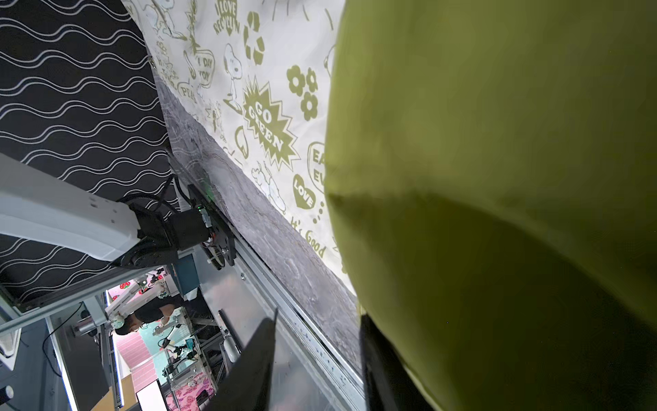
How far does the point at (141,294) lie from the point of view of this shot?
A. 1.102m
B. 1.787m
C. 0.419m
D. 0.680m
A
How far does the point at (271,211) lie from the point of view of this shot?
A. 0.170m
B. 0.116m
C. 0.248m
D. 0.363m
C
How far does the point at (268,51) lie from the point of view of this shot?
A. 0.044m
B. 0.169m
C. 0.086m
B
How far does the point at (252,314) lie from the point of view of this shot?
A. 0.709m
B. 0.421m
B
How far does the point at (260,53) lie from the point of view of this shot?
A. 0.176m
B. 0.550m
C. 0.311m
A
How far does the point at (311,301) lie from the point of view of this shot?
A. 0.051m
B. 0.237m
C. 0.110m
B
